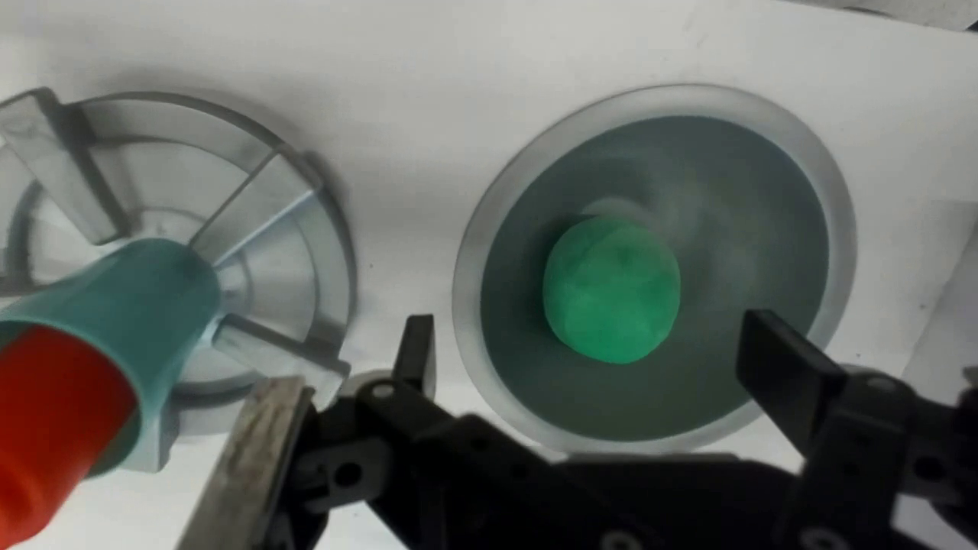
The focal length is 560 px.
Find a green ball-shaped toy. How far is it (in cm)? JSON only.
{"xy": [613, 268], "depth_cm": 21.0}
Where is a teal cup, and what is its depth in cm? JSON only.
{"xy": [137, 304], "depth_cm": 17.1}
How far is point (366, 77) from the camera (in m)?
0.209
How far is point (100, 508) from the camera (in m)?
0.265
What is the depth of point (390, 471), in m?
0.115
